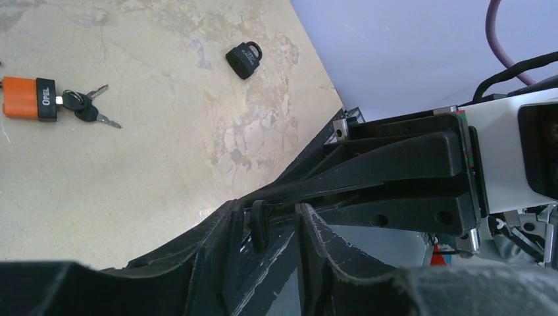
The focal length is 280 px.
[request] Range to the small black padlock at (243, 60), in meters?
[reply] ~0.518 meters
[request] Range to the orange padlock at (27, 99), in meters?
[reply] ~0.294 meters
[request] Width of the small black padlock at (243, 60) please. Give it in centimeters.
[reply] ~5.2 centimeters
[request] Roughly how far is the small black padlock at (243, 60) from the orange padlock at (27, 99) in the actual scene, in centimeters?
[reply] ~32.1 centimeters
